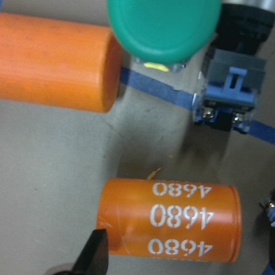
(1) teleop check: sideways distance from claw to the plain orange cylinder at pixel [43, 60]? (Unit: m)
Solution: 0.070 metres left.
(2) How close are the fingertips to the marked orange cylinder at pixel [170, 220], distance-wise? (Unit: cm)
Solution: 2.6 centimetres.
